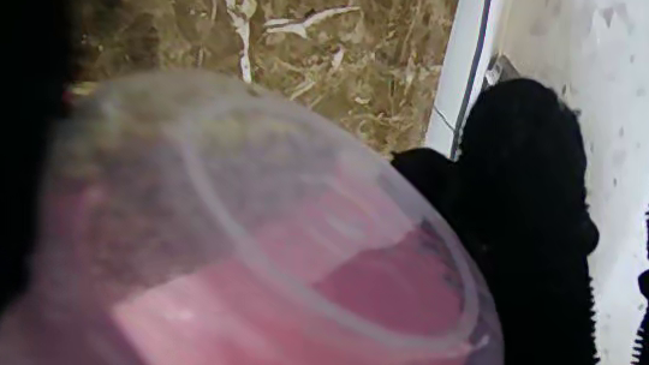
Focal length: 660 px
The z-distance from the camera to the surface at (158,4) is 0.425 metres.
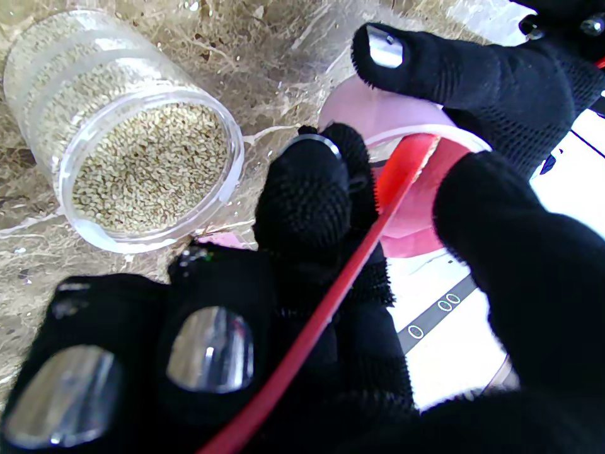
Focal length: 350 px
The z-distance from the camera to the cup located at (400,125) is 0.139 metres.
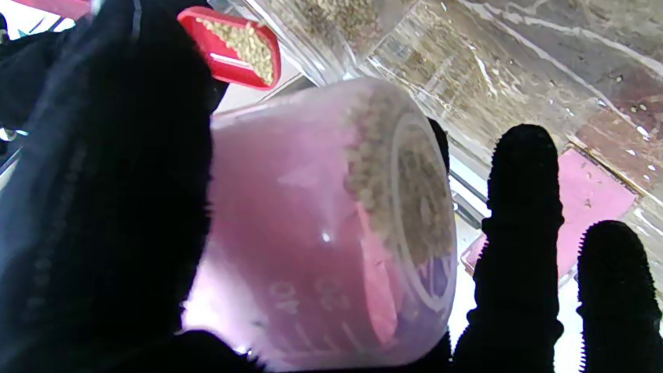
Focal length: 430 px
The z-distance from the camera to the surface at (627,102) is 0.180 metres.
